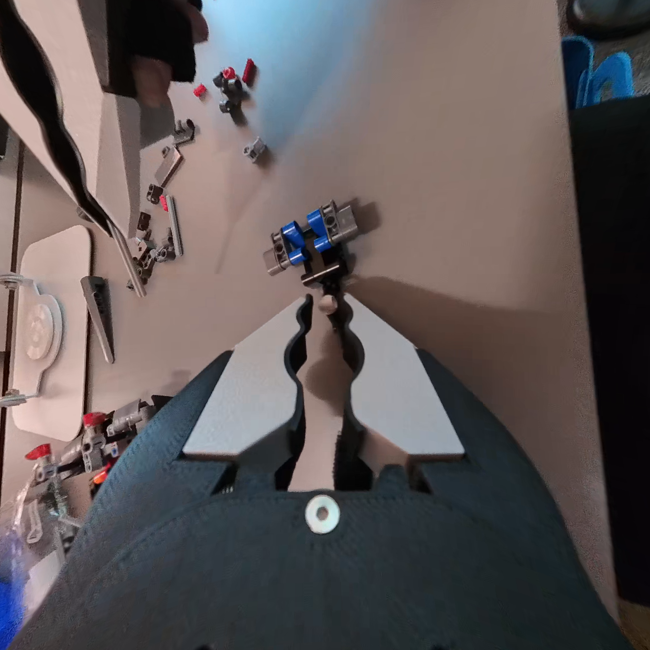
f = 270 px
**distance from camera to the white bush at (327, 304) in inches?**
5.6

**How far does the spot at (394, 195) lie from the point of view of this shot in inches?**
5.9

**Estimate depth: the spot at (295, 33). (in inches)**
7.3

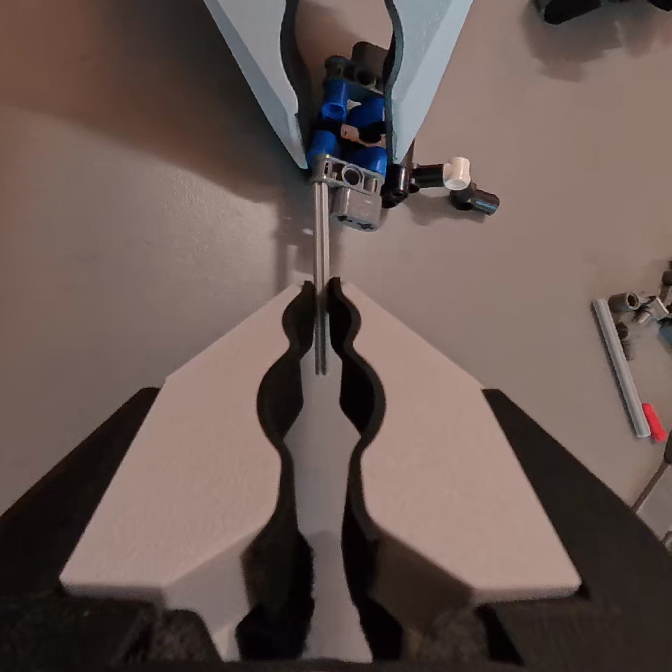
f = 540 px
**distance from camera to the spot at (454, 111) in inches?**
7.9

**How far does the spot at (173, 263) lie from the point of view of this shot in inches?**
6.1

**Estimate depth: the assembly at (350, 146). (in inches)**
6.5

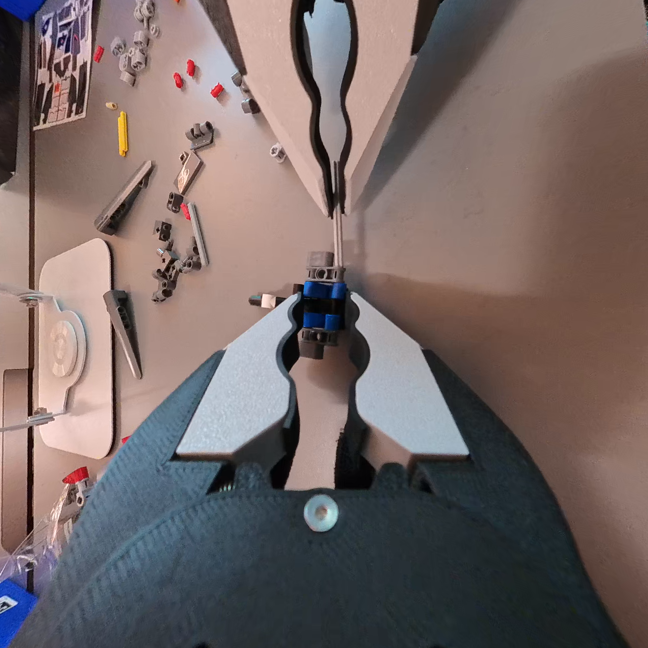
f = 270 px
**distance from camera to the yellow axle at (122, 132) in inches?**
10.6

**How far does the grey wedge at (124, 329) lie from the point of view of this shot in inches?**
9.8

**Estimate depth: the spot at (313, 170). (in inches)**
4.8

